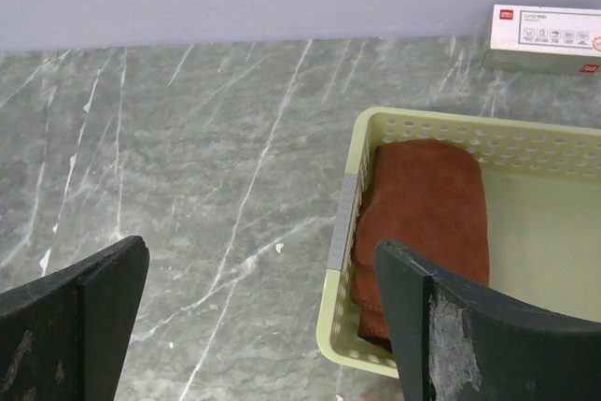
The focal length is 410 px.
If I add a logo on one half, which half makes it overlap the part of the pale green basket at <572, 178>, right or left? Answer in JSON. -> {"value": "right"}
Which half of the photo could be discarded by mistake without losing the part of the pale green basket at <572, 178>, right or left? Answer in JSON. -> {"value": "left"}
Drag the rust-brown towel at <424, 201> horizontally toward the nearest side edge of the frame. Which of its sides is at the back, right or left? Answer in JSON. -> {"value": "left"}
